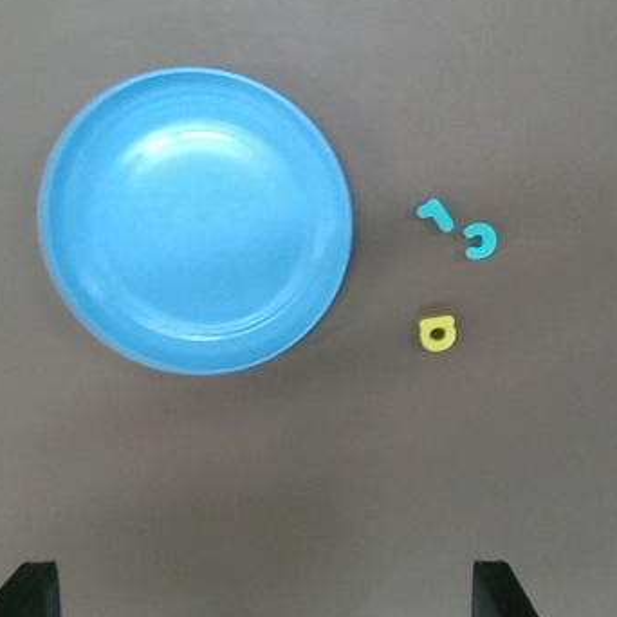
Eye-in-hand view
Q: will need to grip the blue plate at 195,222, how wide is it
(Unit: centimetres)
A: Looks like 19.8 centimetres.
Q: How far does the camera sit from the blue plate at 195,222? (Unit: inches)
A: The depth is 18.2 inches.
